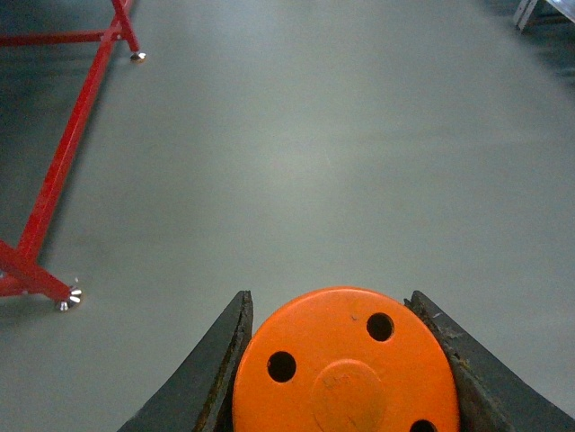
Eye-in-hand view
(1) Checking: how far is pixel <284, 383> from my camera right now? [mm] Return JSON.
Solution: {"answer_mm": 70}
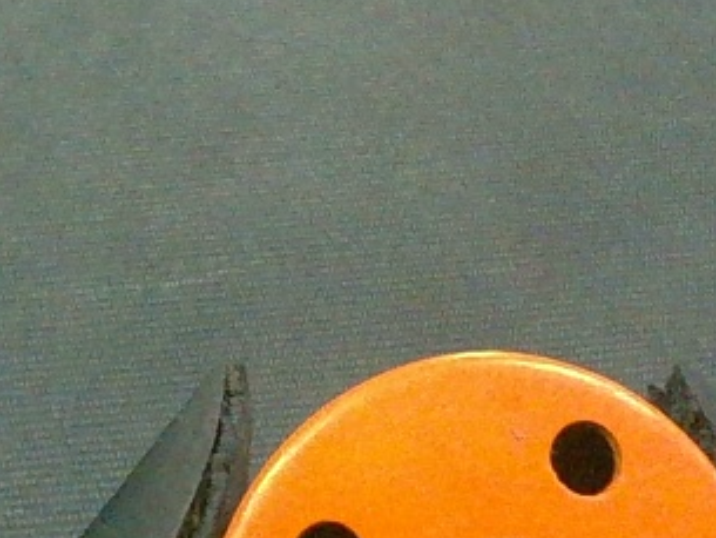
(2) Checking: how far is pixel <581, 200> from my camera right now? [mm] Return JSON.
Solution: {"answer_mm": 287}
